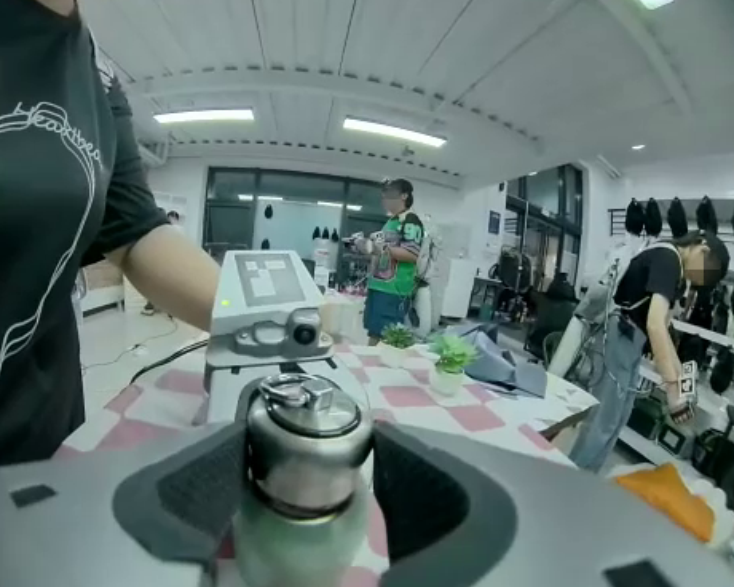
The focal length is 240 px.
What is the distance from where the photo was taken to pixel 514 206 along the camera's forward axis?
4895 mm

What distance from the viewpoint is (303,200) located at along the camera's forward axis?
4132 millimetres

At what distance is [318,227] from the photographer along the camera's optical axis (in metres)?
4.269

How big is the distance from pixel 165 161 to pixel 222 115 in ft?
6.955

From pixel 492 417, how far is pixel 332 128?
369.7 centimetres

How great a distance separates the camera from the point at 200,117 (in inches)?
74.69

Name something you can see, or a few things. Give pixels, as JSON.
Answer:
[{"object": "steel lid", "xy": [305, 439]}, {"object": "person", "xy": [394, 278]}]

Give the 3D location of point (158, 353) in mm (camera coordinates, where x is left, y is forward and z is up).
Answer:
(1895, 1656, -551)

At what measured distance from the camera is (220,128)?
2.735 m

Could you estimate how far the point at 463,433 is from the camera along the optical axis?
0.299m

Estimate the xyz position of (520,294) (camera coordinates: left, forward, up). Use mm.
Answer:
(-3138, 4723, 10)

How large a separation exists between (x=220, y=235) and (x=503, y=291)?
550.2cm

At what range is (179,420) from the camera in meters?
0.199

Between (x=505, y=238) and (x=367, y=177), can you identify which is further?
(x=505, y=238)

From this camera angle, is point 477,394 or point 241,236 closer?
point 477,394

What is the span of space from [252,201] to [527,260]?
5343 mm

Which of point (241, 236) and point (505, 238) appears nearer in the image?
point (241, 236)

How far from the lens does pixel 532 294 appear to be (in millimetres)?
4666
